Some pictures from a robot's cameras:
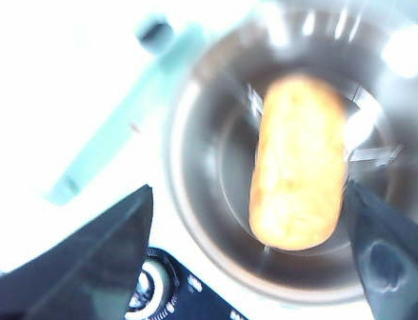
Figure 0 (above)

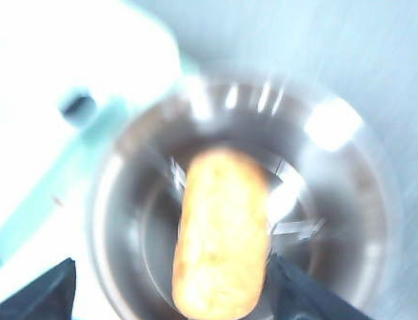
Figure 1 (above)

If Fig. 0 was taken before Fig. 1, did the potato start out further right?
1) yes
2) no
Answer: 1) yes
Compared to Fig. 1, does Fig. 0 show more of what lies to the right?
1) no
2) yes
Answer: 1) no
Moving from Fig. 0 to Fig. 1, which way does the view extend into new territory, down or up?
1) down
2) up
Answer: 2) up
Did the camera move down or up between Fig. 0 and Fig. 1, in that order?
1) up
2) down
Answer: 1) up
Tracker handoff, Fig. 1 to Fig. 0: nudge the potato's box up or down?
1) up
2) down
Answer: 1) up
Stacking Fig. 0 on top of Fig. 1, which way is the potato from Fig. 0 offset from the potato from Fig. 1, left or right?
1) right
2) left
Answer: 1) right
